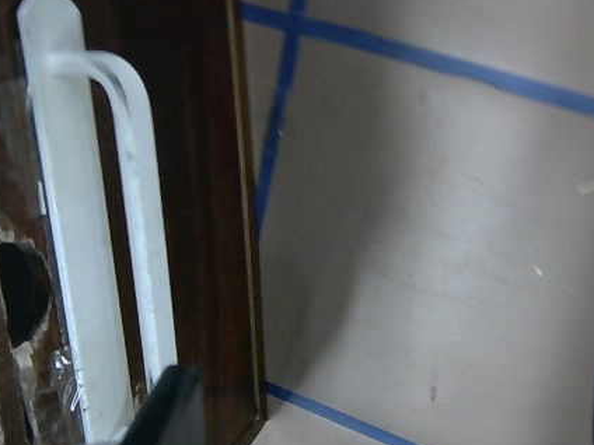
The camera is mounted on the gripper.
how much further is the drawer located at (191,51) than the point at (34,189) from the cam
Round it. Answer: 9 centimetres.
Which is closer to the camera if you compare the point at (105,239) and the point at (13,139)? Answer: The point at (13,139).
Between the point at (115,403) and the point at (562,333), which is further from where the shot was taken? Answer: The point at (562,333).
what depth is the point at (524,7) at
Round it. Answer: 32 centimetres.
Range to the point at (590,108)? Round it. Answer: 32 centimetres.
What's the distance between the point at (105,239) and the drawer located at (191,51)? Round it. Answer: 11 centimetres.
